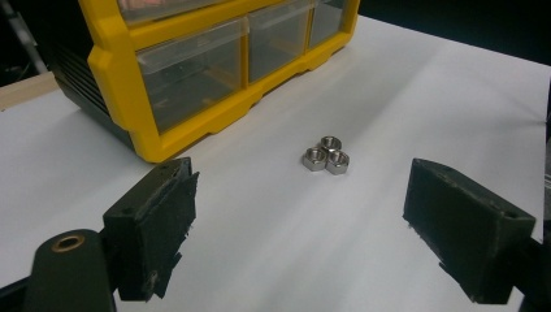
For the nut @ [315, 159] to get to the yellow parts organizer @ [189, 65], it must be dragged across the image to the left.
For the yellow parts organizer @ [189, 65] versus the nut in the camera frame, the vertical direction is up.
